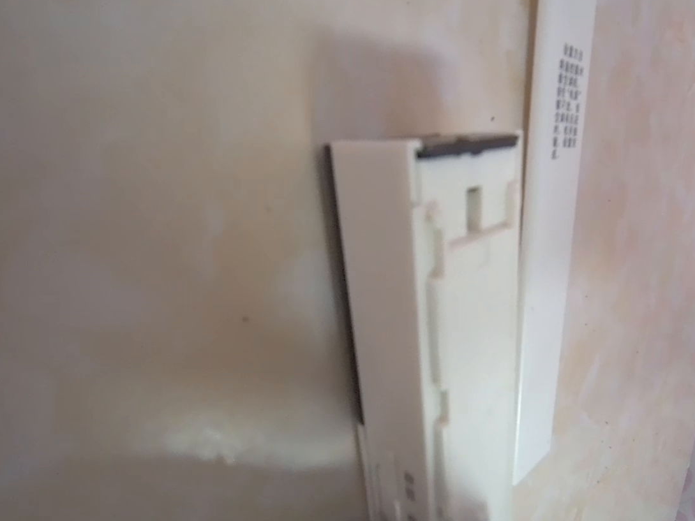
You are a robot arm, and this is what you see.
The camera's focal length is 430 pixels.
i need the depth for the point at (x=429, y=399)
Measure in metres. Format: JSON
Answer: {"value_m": 0.070}
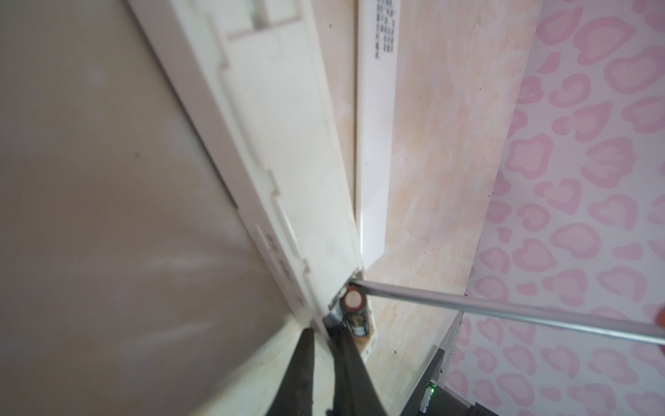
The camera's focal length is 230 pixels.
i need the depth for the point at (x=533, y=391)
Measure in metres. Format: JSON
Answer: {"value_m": 0.555}
